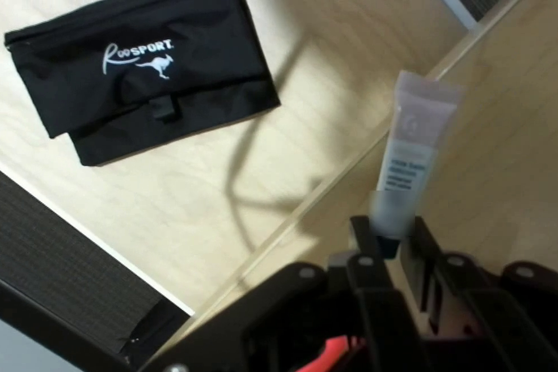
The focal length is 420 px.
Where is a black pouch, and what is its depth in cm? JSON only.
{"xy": [144, 71], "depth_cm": 29.2}
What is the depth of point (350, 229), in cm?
15.8
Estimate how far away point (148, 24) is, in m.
0.282
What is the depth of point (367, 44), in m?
0.302
